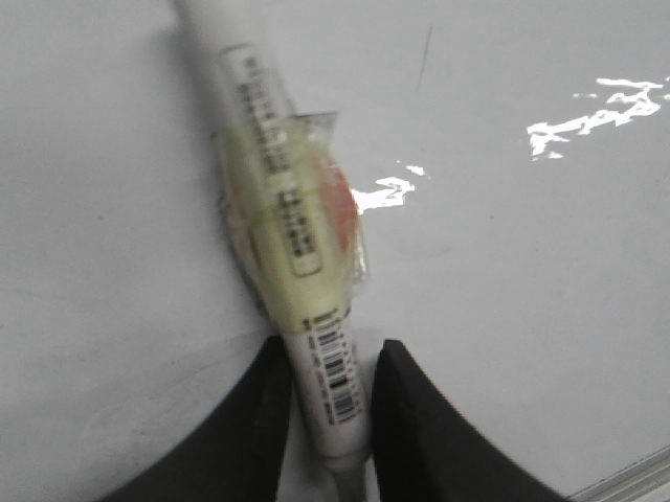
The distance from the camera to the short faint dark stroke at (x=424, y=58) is 12.7 centimetres.
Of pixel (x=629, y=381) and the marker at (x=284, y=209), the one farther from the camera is pixel (x=629, y=381).
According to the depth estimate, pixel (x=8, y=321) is 11.0 centimetres from the camera.
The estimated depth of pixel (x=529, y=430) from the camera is 14.0 centimetres.
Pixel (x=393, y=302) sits 12.9 centimetres from the camera.
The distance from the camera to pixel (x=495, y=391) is 13.7 centimetres.
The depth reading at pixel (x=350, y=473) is 10.6 centimetres.
